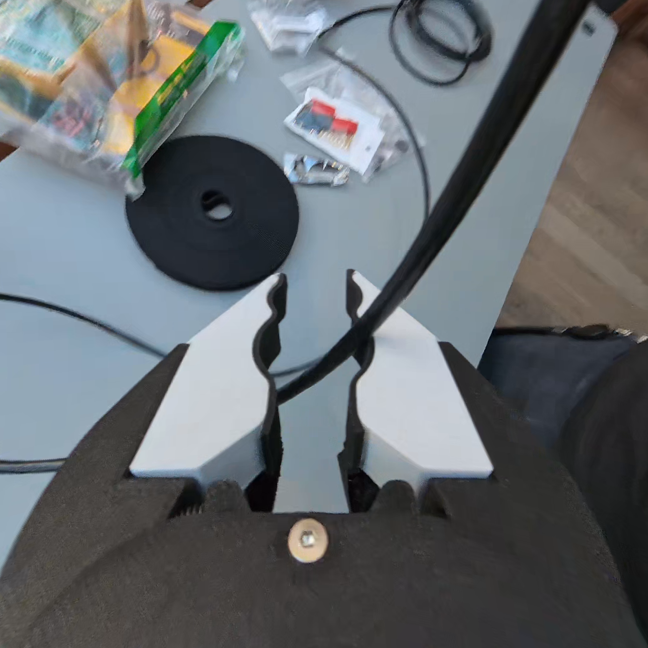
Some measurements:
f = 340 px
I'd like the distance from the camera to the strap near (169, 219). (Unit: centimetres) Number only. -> 35.1
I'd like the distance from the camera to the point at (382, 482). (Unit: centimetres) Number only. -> 7.6
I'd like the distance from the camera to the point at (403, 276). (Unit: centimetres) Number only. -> 7.7
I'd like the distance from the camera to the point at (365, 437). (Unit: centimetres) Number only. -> 7.1
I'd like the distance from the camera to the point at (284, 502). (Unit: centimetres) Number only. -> 35.0
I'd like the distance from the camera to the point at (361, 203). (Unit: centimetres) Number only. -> 44.8
